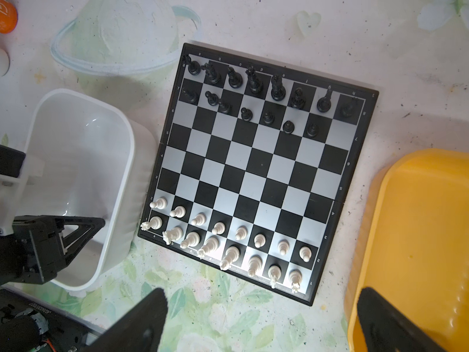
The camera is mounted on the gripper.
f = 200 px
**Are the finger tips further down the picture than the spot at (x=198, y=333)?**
no

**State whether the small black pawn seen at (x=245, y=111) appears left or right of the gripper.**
left

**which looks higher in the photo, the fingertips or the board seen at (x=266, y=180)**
the board seen at (x=266, y=180)

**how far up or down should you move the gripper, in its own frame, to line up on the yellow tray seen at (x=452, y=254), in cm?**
down: 10.3cm

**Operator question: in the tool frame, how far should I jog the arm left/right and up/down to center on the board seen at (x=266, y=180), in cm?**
right: 0.9cm; down: 3.1cm

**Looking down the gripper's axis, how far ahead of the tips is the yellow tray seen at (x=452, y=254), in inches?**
about 5.1in

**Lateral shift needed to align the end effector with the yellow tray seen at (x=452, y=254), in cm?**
right: 25.1cm

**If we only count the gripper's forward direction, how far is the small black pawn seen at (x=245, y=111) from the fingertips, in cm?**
about 21.1cm

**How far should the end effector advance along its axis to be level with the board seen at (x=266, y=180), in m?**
about 0.189m

